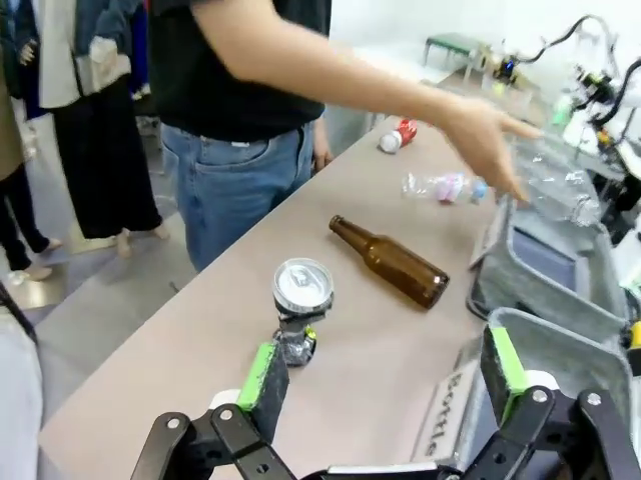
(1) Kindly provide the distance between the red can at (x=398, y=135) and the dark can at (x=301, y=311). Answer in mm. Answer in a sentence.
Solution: The red can at (x=398, y=135) and the dark can at (x=301, y=311) sit about 588 millimetres from each other.
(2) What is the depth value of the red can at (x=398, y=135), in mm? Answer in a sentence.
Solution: The photo places the red can at (x=398, y=135) at a depth of 780 millimetres.
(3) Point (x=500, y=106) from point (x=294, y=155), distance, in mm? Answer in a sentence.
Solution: The vector from point (x=500, y=106) to point (x=294, y=155) has a length of 1383 millimetres.
